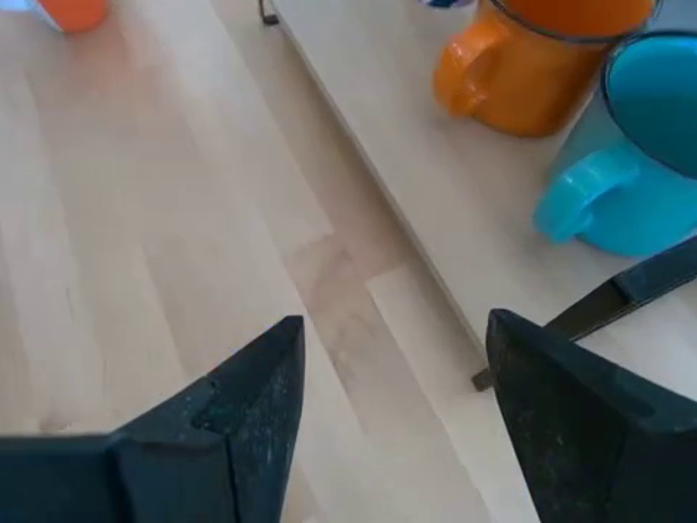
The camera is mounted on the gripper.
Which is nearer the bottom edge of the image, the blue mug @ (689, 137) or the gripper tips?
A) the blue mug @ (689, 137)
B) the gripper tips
B
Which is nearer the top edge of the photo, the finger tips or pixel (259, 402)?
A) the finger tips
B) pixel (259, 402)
A
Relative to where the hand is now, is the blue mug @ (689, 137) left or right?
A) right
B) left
A
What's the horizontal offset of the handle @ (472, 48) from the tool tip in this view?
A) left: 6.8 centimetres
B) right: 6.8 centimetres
B
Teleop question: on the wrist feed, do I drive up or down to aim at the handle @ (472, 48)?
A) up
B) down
A
